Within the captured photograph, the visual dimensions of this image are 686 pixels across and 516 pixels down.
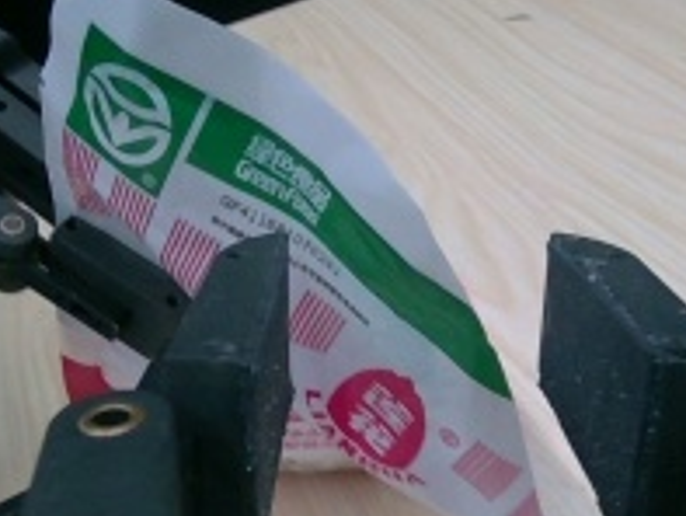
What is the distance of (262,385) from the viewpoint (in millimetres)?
76

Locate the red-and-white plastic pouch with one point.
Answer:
(315, 301)

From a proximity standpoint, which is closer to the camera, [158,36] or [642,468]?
[642,468]

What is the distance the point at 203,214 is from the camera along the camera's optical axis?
152 millimetres

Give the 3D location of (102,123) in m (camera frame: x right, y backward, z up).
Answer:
(-0.048, -0.150, 0.027)

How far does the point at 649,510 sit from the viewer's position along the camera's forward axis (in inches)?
3.02

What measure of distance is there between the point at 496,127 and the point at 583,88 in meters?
0.057

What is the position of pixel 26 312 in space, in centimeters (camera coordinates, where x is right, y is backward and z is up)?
(-13.7, -32.7, -2.3)

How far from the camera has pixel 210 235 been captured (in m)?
0.155

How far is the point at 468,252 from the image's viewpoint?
32.0 cm

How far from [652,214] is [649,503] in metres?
0.272

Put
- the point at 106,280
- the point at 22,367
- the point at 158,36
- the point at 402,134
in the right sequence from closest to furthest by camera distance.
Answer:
1. the point at 158,36
2. the point at 106,280
3. the point at 22,367
4. the point at 402,134

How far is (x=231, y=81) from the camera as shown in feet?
0.449

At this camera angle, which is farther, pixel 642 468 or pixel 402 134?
pixel 402 134

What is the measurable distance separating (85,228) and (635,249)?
23.0cm

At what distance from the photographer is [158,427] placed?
0.069m

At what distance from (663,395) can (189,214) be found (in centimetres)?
10.4

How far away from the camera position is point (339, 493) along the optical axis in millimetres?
250
